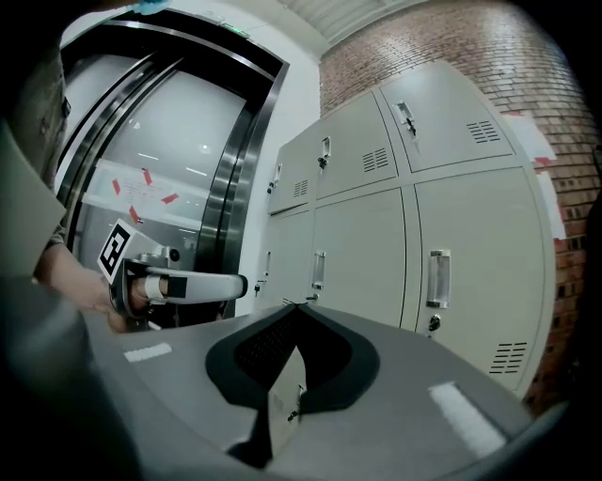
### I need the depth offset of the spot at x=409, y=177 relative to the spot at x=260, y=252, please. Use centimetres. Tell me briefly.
Around -43.6cm, I think.

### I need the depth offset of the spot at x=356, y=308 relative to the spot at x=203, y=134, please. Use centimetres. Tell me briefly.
Around -40.1cm, I think.

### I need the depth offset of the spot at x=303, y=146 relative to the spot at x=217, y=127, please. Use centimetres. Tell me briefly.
Around -14.9cm, I think.

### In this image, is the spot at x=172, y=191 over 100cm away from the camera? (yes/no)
no

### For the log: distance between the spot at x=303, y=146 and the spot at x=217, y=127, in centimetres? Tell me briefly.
69.6cm

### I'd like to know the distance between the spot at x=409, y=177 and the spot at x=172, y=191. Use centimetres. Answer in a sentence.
It comes to 100.7cm.

